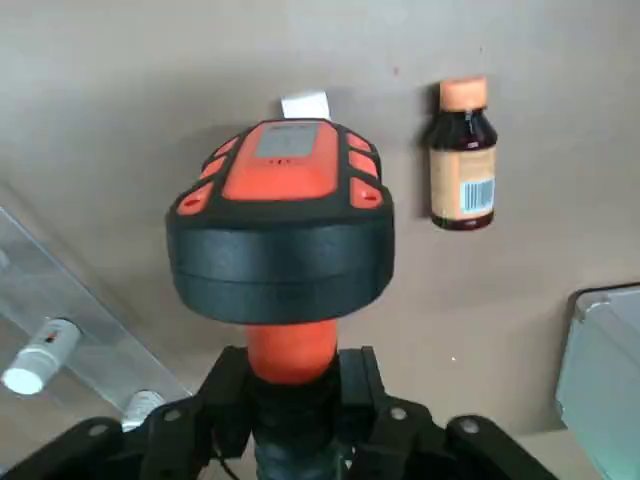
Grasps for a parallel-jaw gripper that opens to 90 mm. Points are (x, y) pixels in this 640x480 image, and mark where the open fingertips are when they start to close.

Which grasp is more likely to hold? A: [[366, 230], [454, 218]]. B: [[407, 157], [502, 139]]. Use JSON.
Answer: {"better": "B", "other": "finger_hits_object"}

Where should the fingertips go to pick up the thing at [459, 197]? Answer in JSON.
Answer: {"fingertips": [[397, 167], [509, 143]]}

